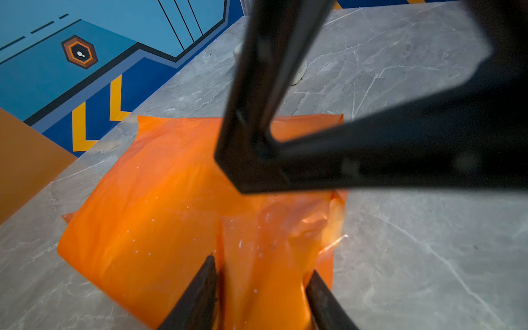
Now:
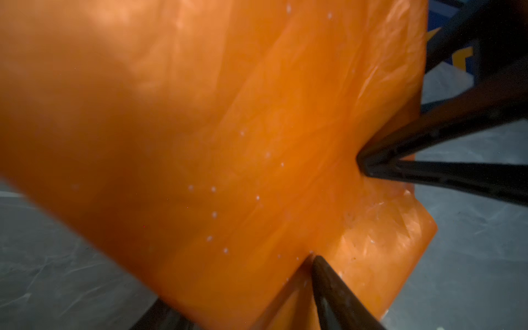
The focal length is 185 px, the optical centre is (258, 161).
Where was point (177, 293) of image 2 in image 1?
moved
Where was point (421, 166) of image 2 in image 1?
moved
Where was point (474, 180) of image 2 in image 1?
moved
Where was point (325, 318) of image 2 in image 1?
on the gripper
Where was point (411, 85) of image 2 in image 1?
moved
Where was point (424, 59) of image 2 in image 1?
moved
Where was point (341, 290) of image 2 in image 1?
on the gripper
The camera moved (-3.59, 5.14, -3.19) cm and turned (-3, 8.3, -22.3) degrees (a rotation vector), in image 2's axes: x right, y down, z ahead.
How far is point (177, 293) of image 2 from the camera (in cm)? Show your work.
Same point in image 1: it moved, so can't triangulate
Depth: about 6.5 cm
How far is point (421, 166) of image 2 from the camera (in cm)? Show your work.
Same point in image 1: it moved, so can't triangulate
Depth: about 9.2 cm
